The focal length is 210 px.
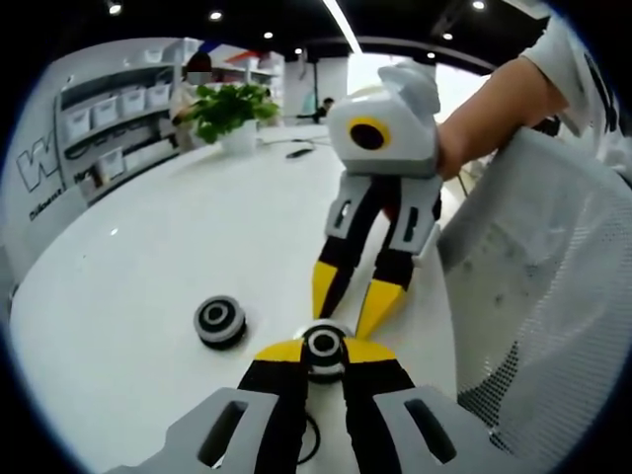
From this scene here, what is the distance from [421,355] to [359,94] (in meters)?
0.19

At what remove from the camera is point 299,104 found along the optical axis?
3.69 m

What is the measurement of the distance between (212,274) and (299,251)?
0.10 m

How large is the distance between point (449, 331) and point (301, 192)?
30.9 centimetres

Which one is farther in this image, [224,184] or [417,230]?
[224,184]

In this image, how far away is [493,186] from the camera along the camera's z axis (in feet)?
0.58

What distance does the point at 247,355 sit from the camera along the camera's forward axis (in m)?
0.13

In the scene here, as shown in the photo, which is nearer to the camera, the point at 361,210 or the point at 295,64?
the point at 361,210

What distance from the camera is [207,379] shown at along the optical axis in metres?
0.11

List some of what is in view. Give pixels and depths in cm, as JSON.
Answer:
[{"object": "wheel", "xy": [325, 348], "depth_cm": 12.6}]

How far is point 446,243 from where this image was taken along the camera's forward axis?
23.6cm

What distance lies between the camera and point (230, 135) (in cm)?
64.0

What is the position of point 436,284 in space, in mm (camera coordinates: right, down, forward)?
(114, 41, 183)

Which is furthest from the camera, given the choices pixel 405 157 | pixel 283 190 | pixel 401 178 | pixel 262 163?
pixel 262 163

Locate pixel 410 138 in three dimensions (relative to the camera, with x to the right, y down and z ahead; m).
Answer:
(0.056, -0.066, 0.112)

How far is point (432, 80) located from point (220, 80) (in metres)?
3.55

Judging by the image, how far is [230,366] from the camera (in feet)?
0.40

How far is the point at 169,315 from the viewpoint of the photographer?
150 millimetres
